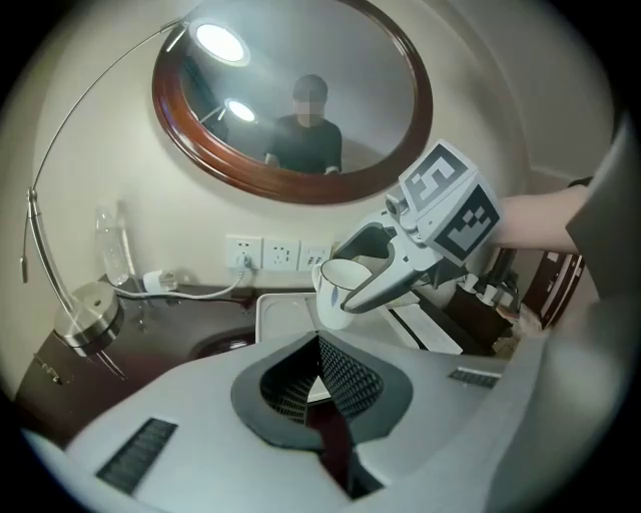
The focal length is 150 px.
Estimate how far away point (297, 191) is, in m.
0.325
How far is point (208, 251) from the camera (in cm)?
33.7
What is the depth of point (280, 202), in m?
0.347
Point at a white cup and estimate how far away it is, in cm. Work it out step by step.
Position in the image: (344, 273)
Opposite edges: (322, 322), (346, 260)
Size in the image = √((346 - 322)² + (322 - 260)²) = 66 px
Actual size ≈ 10.1 cm
Depth = focal length · actual size / size in the image = 150 · 10.1 / 66 = 23.0 cm
